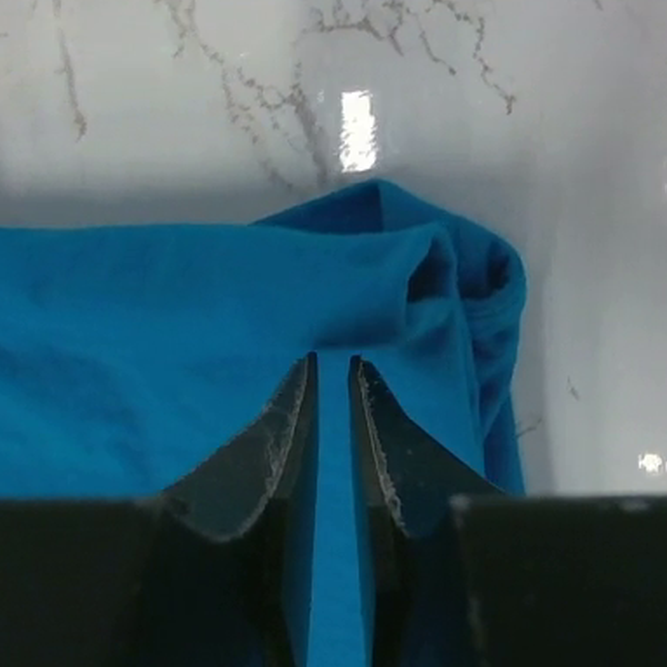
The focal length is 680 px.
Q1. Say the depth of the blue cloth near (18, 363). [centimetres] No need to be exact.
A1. 22 centimeters

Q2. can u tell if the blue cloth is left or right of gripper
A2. Left

